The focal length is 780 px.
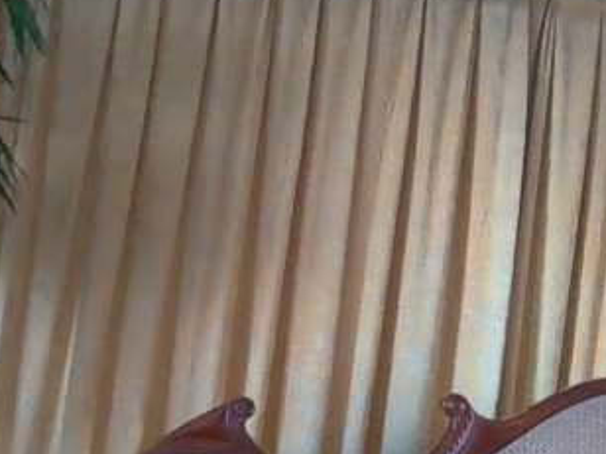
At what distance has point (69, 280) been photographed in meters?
2.544

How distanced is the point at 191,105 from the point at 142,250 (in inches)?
20.36

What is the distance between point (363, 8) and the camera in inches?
107.11

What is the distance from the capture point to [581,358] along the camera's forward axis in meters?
2.616

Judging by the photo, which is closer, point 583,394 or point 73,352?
point 583,394

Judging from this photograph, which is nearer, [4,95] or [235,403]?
[235,403]

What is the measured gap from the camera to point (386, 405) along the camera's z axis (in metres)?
2.535

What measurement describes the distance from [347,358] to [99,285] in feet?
2.815

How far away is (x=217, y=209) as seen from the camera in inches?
102.39

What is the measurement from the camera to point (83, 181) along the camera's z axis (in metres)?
2.593

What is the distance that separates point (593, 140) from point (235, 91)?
1.231 meters

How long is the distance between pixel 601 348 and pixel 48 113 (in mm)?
2024

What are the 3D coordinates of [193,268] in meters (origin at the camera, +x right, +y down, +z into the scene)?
(-0.365, 0.140, 2.569)

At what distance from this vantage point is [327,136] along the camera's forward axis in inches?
104.38

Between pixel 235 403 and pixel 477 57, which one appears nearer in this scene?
pixel 235 403

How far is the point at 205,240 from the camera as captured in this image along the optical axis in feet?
8.477

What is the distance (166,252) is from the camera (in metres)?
2.573

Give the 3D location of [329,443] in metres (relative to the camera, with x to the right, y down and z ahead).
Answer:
(0.086, 0.714, 2.500)

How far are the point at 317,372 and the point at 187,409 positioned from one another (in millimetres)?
443

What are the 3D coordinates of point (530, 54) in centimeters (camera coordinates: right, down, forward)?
(76.9, -58.1, 273.5)

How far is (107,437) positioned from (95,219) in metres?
0.728
